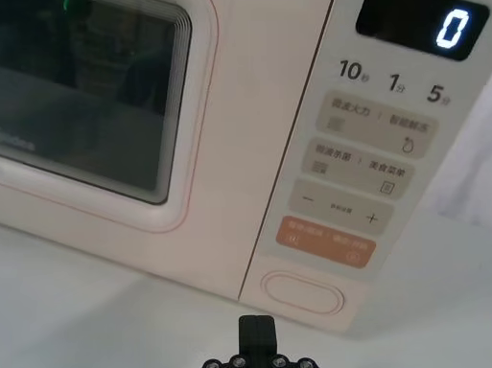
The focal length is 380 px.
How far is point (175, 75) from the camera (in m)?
0.21
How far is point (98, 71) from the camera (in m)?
0.22
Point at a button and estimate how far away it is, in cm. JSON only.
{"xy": [303, 294], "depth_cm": 25.8}
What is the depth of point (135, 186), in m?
0.25
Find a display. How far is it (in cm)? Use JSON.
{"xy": [422, 19], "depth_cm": 16.5}
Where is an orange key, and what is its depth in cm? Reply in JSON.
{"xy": [329, 241], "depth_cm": 23.2}
